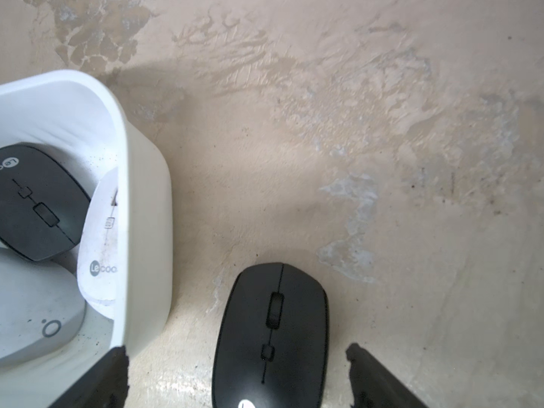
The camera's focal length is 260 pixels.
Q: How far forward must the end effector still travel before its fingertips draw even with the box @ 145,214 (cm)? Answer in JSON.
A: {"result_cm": 5.8}
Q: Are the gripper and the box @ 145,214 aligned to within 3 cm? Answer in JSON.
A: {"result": false}
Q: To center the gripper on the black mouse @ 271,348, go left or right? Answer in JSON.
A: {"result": "right"}
